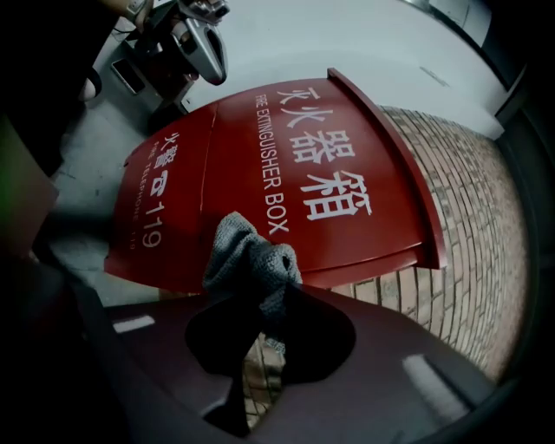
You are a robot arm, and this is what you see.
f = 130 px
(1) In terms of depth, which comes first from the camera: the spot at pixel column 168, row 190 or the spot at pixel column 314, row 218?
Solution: spot at pixel column 314, row 218
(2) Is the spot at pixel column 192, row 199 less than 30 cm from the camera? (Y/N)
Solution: Y
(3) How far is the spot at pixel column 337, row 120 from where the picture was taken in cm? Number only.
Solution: 13.4
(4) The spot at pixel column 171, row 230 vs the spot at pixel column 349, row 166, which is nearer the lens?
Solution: spot at pixel column 349, row 166
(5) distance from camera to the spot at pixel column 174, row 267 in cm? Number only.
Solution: 12.6
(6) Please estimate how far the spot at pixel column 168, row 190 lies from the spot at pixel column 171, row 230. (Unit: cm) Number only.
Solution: 6.4
